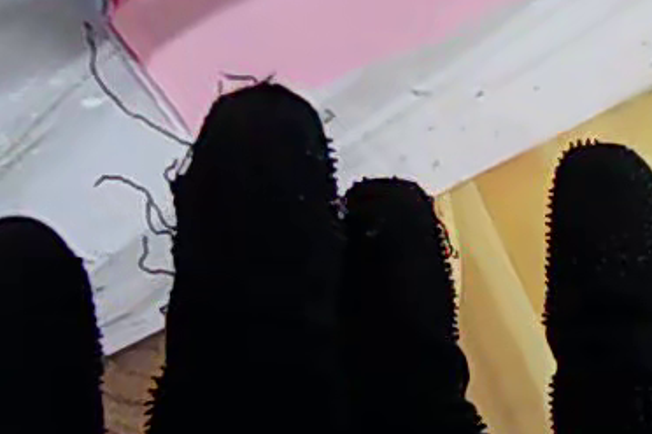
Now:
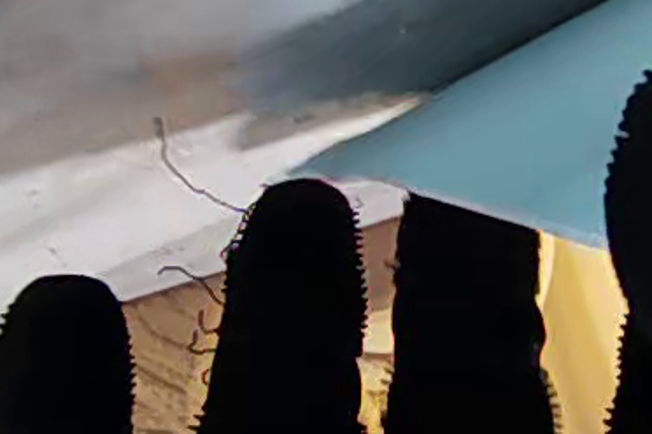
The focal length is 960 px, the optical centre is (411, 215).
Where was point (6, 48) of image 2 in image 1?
out of view
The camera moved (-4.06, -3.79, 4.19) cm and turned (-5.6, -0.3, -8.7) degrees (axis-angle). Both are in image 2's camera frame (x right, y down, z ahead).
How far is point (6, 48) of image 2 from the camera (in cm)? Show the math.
Match in image 1: out of view, so can't triangulate
Estimated depth ≈ 10.3 cm
